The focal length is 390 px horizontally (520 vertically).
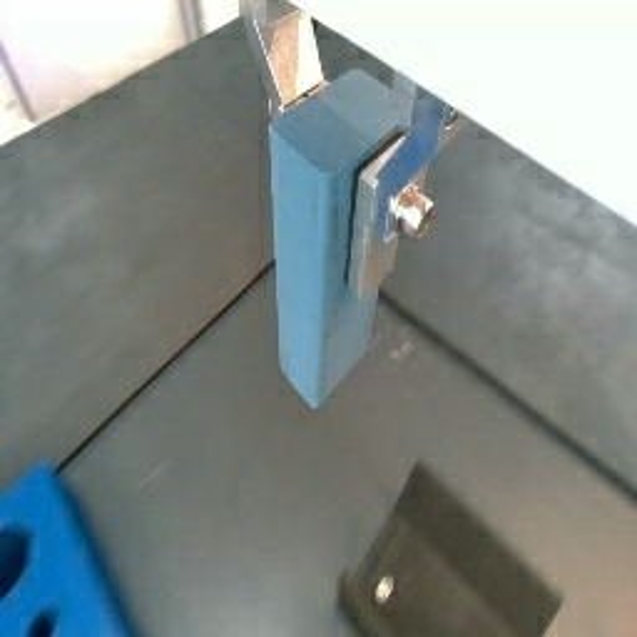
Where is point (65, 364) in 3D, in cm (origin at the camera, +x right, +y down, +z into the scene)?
(-23.4, 3.1, 36.9)

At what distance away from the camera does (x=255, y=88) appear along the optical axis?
479mm

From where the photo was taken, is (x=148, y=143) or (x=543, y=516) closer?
(x=543, y=516)

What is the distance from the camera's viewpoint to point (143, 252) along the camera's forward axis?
0.408 meters

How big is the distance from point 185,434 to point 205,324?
0.100 meters

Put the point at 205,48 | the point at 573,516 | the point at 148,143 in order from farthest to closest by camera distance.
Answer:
the point at 205,48, the point at 148,143, the point at 573,516

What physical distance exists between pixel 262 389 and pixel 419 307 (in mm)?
185

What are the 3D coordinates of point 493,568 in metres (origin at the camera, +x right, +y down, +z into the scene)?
(0.138, 0.141, 0.292)

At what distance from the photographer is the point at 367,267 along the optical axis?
0.134 m

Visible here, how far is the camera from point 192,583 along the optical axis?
12.55 inches

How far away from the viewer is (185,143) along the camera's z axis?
433 millimetres

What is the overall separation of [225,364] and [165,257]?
0.108 meters

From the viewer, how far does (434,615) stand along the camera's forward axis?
295 millimetres

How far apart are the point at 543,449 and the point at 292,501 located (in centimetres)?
23.9

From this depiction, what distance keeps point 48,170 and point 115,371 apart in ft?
0.514

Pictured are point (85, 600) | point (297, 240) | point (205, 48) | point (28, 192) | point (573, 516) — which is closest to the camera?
point (297, 240)

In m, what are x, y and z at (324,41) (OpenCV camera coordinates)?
(0.018, -0.283, 0.521)

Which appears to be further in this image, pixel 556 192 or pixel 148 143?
pixel 148 143

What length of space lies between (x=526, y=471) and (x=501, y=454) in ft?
0.075

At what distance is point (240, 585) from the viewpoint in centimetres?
31.7

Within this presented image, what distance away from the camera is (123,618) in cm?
28.5

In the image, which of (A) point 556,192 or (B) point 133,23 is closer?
(A) point 556,192

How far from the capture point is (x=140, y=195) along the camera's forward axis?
0.407 metres
